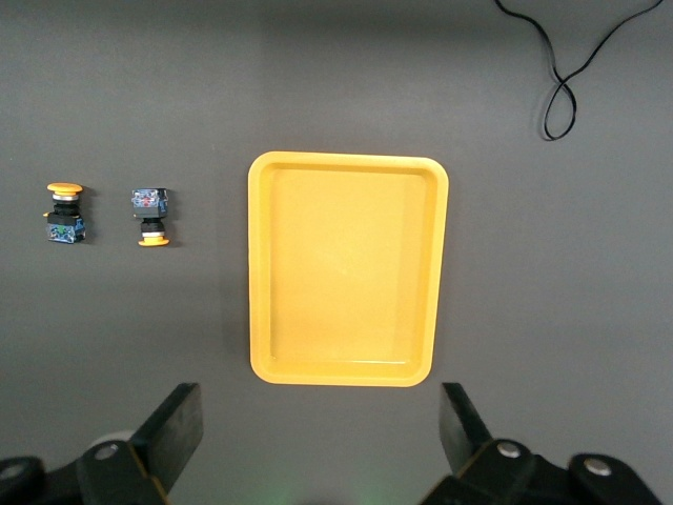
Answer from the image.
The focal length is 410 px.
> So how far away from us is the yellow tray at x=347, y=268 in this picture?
roughly 59.3 cm
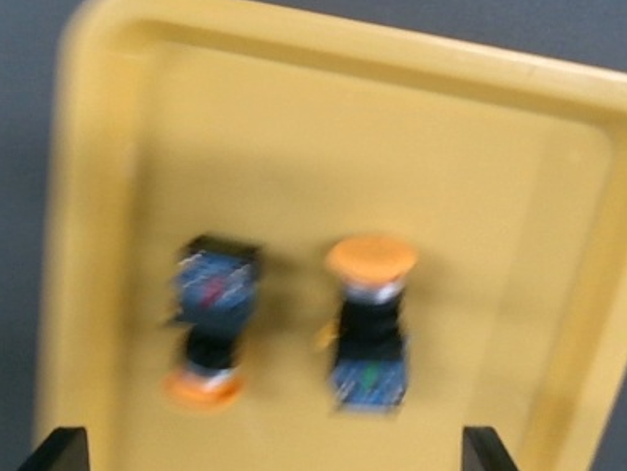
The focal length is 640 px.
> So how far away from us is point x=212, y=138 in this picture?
roughly 30.3 cm
